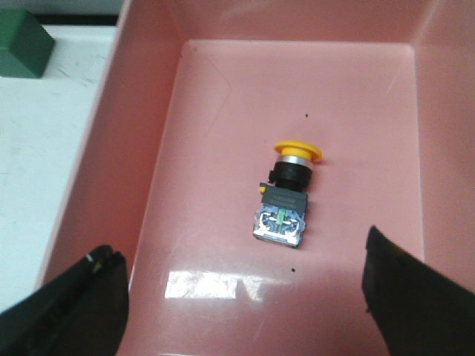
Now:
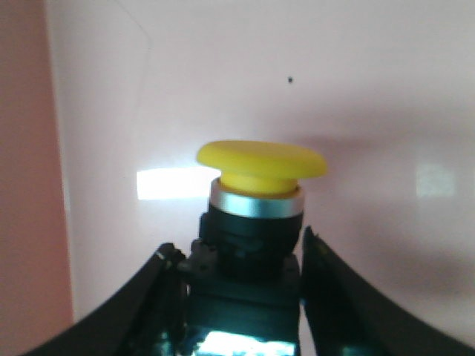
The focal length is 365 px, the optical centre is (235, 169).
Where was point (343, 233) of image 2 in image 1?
[327, 199]
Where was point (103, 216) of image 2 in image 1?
[171, 174]
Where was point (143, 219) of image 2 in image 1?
[197, 178]
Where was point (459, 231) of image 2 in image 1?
[402, 204]
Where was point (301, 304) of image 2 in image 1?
on the gripper
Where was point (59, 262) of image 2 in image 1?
[141, 191]
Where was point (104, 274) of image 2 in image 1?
[163, 212]
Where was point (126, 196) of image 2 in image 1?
[189, 163]
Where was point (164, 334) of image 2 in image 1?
on the gripper
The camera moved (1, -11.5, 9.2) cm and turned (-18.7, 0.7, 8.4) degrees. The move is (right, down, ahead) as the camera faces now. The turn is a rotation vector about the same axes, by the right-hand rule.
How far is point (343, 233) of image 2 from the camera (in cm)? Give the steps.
Match in image 1: (327, 199)
Lens distortion: small
With the camera's turn undone = (327, 199) rotated by (18.7, -0.7, -8.4) degrees = (320, 64)
Shift in y = 64 - 233 = -169 px
Pixels from centre = 64 - 169 = -105 px
Depth = (focal length · move down - pixels from centre · move ahead) / shift = (365 · (-11.5) - (-105) · 9.2) / (-169) = (-4197.5 - (-966)) / (-169) = -3231.5 / (-169) = 19.1 cm
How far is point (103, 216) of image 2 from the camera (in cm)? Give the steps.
Match in image 1: (171, 174)
Lens distortion: small
With the camera's turn undone = (171, 174) rotated by (18.7, -0.7, -8.4) degrees = (156, 62)
Shift in y = 62 - 216 = -154 px
Pixels from centre = 62 - 169 = -107 px
Depth = (focal length · move down - pixels from centre · move ahead) / shift = (365 · (-11.5) - (-107) · 9.2) / (-154) = (-4197.5 - (-984.4)) / (-154) = -3213.1 / (-154) = 20.9 cm
